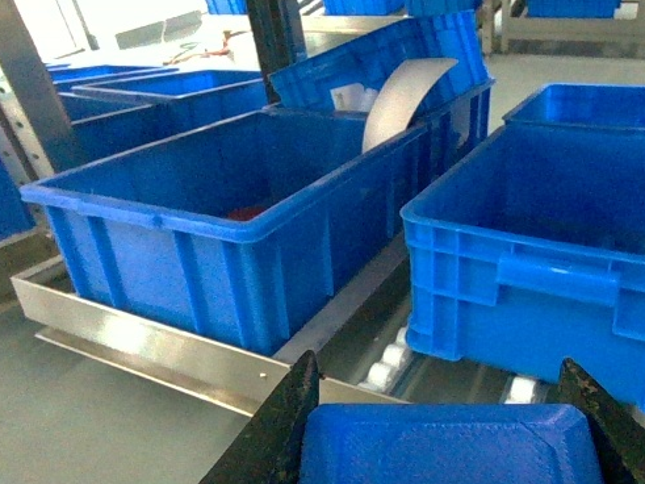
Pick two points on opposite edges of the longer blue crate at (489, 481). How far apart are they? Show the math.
True size ~ 3.9 cm
Opposite edges: (300, 481), (602, 481)
Size in the image = 602 - 300 = 302 px
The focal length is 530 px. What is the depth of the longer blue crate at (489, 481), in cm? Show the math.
Distance = focal length * true size / size in the image = 530 * 3.9 / 302 = 6.8 cm
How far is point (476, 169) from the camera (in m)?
0.724
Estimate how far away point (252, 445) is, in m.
0.071
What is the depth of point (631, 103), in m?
1.159
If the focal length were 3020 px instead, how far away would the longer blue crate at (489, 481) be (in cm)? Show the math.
Distance = focal length * true size / size in the image = 3020 * 3.9 / 302 = 39.0 cm
